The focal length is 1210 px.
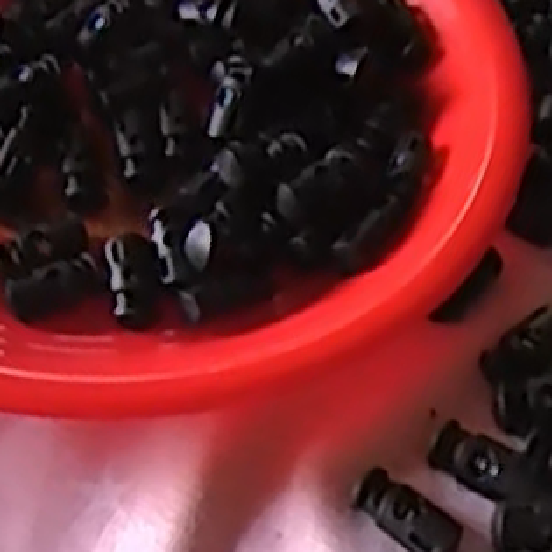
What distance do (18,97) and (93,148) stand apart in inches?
1.10

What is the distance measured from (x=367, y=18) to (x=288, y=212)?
0.279 ft

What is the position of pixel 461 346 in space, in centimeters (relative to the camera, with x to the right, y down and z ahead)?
(5.1, 1.9, 33.9)

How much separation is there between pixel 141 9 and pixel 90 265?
4.01 inches

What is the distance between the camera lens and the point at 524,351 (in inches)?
13.23

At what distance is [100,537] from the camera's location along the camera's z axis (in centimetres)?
30.9

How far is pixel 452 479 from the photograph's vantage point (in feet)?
1.044

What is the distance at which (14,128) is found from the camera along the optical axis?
0.354 m

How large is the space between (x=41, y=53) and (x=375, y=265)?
0.123 metres

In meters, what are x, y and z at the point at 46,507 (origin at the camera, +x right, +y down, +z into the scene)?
(-0.060, 0.060, 0.313)

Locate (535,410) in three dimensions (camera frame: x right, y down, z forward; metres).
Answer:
(0.067, 0.035, 0.323)

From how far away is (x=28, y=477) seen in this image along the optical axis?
1.039ft

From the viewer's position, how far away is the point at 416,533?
303 mm

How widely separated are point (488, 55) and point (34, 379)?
179 millimetres

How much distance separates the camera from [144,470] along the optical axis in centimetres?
31.8

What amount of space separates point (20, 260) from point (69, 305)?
2.0cm

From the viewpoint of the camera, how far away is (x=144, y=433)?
0.323 metres

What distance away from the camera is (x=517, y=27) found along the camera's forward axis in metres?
0.399

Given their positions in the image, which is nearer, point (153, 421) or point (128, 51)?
point (153, 421)

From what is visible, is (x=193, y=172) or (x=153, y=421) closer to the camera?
(x=153, y=421)
